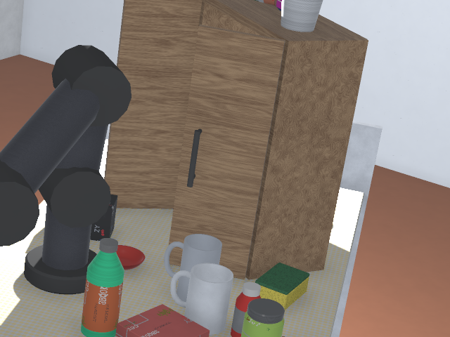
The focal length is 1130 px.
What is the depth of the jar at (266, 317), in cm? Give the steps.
Real span: about 6.2 cm
Endpoints: (244, 317), (283, 317)
Span in the image = 283 - 244 = 39 px
Distance from the camera = focal length * real span / span in the image = 1130 * 6.2 / 39 = 179.6 cm
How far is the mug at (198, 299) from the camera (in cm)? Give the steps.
Real span: about 10.5 cm
Endpoints: (195, 321), (204, 263)
Span in the image = sqrt((204 - 195)^2 + (321 - 263)^2) = 59 px
Distance from the camera = focal length * real span / span in the image = 1130 * 10.5 / 59 = 201.1 cm
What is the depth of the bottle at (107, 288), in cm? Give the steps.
Real span: about 6.0 cm
Endpoints: (85, 285), (121, 290)
Span in the image = sqrt((121 - 85)^2 + (290 - 285)^2) = 36 px
Distance from the camera = focal length * real span / span in the image = 1130 * 6.0 / 36 = 188.3 cm
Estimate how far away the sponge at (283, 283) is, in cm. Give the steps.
Real span: about 7.6 cm
Endpoints: (270, 269), (297, 299)
Span in the image = sqrt((297 - 270)^2 + (299 - 269)^2) = 40 px
Distance from the camera = focal length * real span / span in the image = 1130 * 7.6 / 40 = 214.7 cm
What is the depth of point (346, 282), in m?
2.757
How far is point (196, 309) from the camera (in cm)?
193.7
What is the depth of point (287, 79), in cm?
202.2
